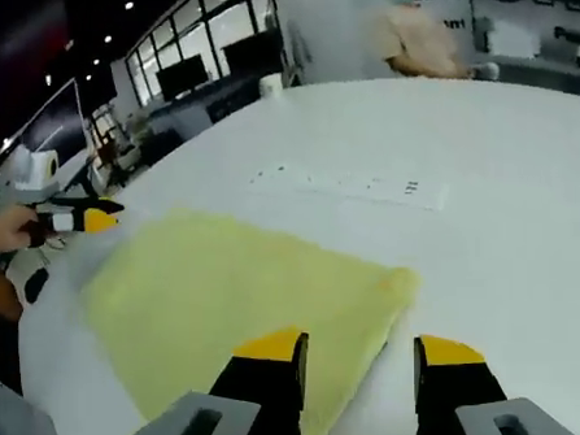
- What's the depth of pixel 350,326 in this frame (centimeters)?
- Around 17.6 cm.
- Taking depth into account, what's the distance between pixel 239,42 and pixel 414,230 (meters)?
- Around 3.670 m.
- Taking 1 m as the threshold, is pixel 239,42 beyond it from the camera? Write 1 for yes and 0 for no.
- 1
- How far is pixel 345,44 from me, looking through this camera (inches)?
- Around 80.5 in.
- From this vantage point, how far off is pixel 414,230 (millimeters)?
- Around 239 mm.
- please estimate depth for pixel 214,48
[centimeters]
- Around 359.6 cm.
